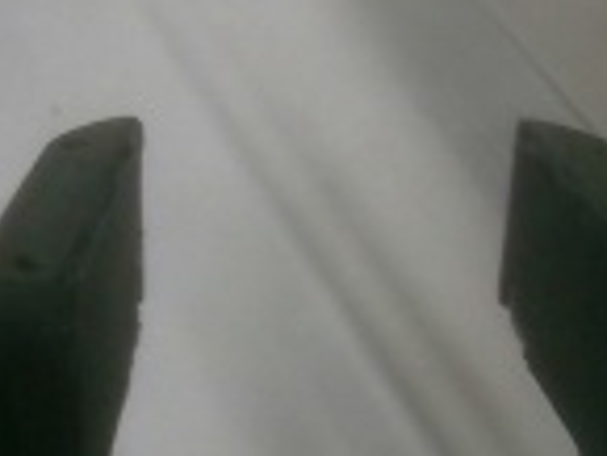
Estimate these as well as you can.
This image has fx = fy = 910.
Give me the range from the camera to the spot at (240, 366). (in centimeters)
15.3 centimeters
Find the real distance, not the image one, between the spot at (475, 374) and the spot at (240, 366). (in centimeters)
3.8 centimeters
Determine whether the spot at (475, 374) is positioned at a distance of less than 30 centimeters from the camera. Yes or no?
Yes
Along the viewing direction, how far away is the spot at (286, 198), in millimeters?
166 millimeters
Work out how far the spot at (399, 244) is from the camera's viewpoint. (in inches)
6.4 inches
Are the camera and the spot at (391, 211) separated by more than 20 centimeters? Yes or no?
No
